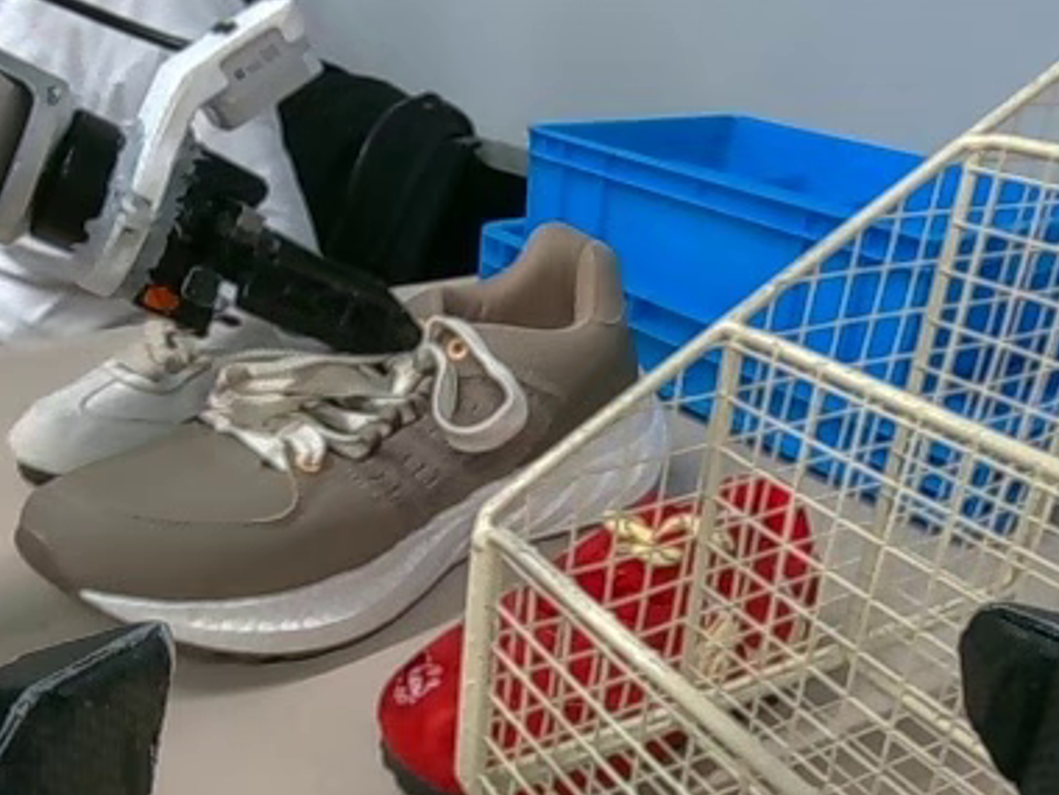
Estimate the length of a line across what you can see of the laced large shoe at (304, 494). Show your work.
True span ≈ 22.6 cm
Edge pixels: (120, 619), (617, 284)
Apparent span = √((617 - 120)² + (619 - 284)²) = 599 px
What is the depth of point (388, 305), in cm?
38.1
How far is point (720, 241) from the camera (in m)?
0.58
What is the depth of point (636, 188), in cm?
62.2
